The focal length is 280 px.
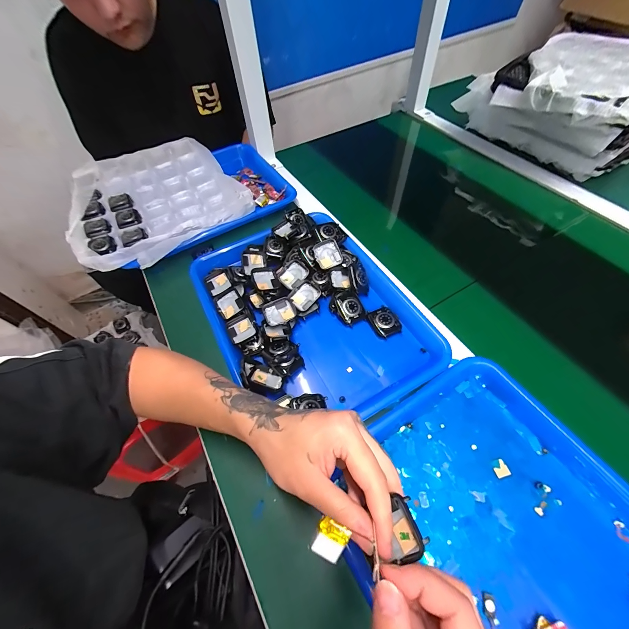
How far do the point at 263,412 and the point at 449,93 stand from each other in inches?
35.36

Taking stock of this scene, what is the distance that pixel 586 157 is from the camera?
51.6cm

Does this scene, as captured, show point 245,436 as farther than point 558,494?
No

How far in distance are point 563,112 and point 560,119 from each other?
2.4 centimetres

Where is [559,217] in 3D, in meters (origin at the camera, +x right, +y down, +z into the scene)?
(0.522, -0.207, 0.601)

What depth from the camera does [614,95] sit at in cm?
45.0

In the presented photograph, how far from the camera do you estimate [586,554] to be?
253 millimetres

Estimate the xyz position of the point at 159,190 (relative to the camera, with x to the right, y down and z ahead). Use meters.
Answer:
(-0.295, -0.236, 0.538)

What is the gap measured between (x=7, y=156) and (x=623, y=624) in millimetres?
1705

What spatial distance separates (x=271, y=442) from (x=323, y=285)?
0.800ft

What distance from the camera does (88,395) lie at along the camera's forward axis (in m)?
0.282

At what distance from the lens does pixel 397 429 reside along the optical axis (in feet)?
1.025

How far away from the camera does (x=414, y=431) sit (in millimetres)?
314

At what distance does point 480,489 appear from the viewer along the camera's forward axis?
0.282 meters

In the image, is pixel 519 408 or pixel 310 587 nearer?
pixel 310 587

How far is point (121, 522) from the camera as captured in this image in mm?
276

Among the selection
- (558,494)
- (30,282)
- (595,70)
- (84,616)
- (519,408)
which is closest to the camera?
(84,616)

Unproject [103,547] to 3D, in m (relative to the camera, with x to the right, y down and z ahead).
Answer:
(-0.191, 0.211, 0.255)

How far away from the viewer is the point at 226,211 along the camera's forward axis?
47.3cm

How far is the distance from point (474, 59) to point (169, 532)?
2177 millimetres

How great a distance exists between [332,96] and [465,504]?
1.440m

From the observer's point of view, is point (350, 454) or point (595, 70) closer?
point (350, 454)

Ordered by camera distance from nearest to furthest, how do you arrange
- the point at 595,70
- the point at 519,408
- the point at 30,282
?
1. the point at 519,408
2. the point at 595,70
3. the point at 30,282
